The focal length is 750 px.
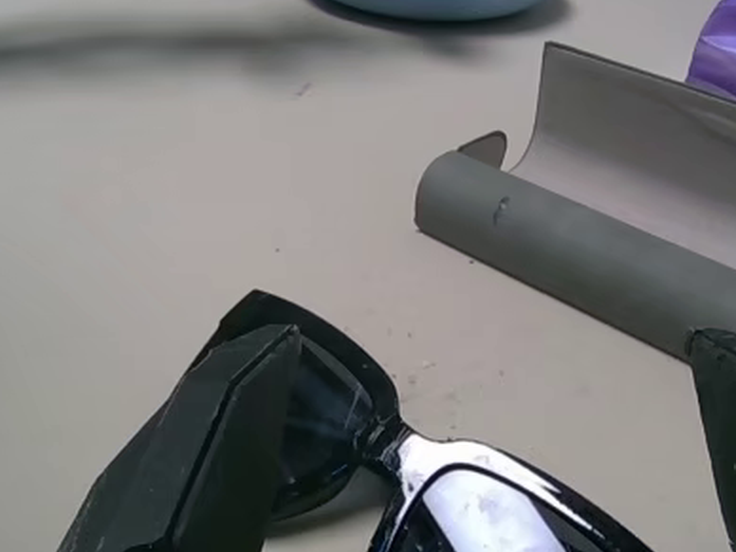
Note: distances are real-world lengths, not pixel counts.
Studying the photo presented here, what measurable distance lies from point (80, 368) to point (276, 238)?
84mm

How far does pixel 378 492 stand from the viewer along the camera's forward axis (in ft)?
0.589

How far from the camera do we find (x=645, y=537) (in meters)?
0.173

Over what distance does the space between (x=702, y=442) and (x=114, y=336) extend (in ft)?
0.550

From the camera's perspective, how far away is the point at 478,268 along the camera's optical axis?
0.261m

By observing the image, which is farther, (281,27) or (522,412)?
(281,27)

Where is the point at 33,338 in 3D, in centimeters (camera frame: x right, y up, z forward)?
(-9.4, -1.8, 21.7)

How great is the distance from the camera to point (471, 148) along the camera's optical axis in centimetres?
28.4

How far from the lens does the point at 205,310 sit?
9.14 inches

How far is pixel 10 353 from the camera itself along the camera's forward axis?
0.692 ft

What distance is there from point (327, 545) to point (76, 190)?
17.8 centimetres

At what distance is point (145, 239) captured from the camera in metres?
0.261

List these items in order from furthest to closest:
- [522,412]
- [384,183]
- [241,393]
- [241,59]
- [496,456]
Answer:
[241,59] → [384,183] → [522,412] → [496,456] → [241,393]

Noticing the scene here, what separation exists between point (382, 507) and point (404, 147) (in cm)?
19.3

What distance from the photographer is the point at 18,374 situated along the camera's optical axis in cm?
20.5

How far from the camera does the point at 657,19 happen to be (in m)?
0.518

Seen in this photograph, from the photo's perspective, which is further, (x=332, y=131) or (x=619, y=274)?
(x=332, y=131)

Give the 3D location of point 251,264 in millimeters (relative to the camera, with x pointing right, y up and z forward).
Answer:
(-38, 4, 253)

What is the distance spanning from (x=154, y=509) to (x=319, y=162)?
0.245 meters

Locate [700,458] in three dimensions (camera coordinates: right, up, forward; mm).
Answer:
(89, -49, 194)

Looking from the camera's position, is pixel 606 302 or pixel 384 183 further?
pixel 384 183

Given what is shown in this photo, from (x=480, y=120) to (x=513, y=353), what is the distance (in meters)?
0.170

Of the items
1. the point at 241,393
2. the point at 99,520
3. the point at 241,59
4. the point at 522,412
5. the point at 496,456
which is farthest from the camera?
the point at 241,59
